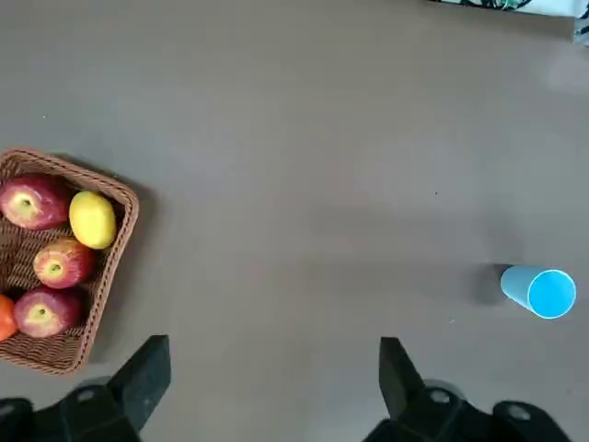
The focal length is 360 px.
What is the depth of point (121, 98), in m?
0.540
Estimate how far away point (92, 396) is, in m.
0.097
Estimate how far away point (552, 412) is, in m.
0.656
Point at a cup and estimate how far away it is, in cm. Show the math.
Position in the image: (540, 292)
Edge pixels: (534, 313), (541, 268)
Size in the image = √((541 − 534)² + (313 − 268)²) = 46 px
Real size ≈ 7.1 cm
Distance = focal length × real size / size in the image = 360 × 7.1 / 46 = 55.6 cm
